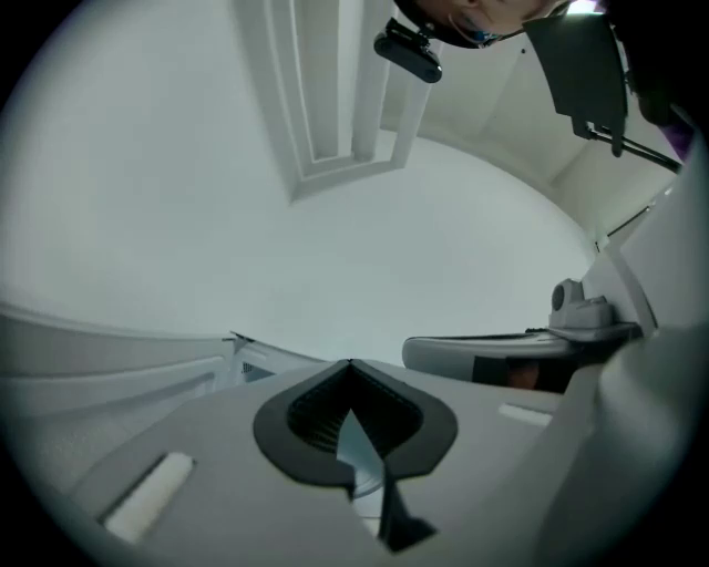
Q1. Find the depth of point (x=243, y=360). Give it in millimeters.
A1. Around 182 mm

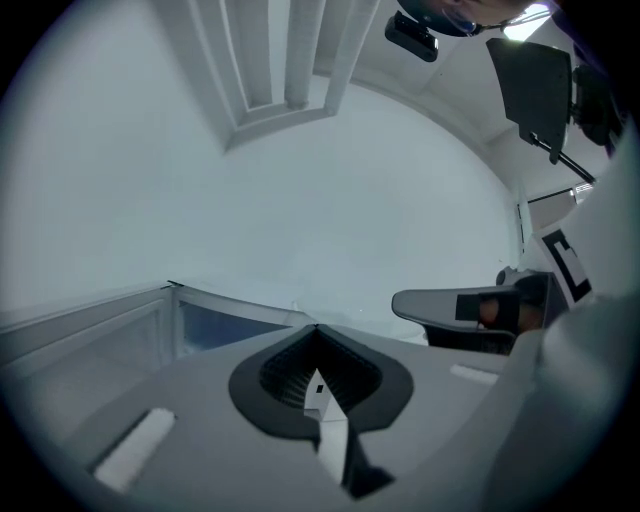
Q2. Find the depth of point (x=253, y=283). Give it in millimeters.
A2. Around 588 mm

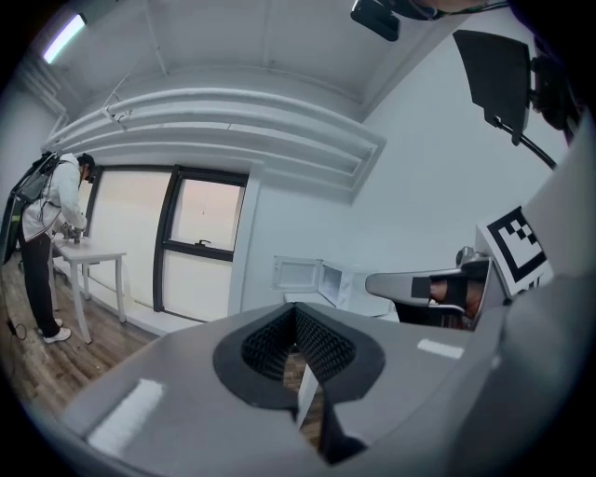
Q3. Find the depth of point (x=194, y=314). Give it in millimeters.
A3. Around 1238 mm

